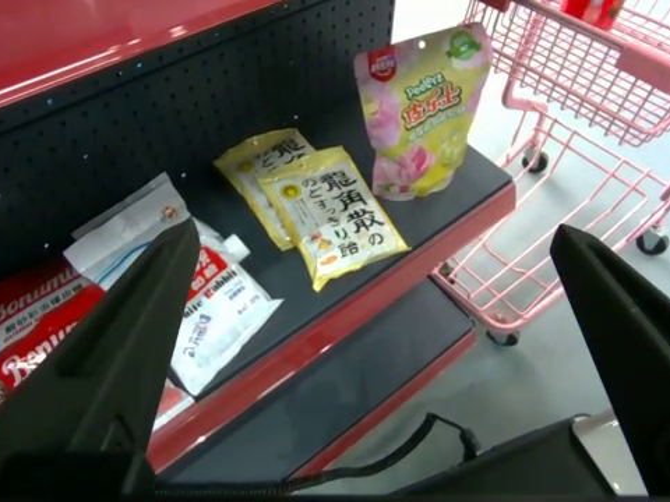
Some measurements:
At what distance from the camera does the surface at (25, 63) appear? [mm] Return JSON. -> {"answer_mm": 154}
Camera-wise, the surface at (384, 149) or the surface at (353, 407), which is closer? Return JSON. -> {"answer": "surface at (384, 149)"}
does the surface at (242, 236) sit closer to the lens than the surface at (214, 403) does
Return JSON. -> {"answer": false}
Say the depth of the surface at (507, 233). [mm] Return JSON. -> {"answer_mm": 1166}
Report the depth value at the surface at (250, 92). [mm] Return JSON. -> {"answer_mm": 617}
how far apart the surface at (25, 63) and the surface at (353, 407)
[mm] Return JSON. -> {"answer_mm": 815}
